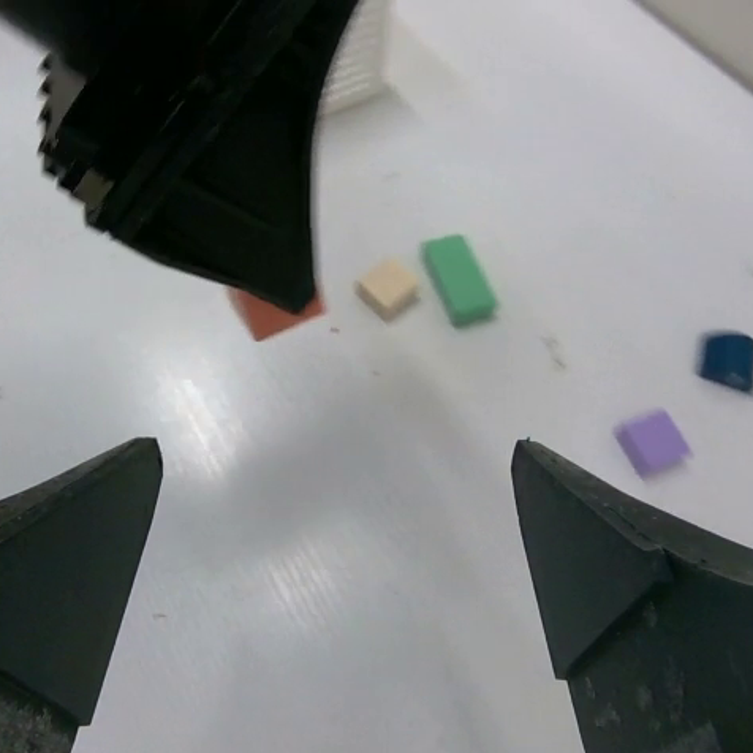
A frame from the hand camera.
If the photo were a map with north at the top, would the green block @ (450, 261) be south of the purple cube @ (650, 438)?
no

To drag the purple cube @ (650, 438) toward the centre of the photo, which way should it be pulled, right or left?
left

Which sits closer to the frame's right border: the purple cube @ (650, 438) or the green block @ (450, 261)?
the purple cube

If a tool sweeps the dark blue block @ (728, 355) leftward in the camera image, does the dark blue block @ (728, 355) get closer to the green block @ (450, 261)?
yes

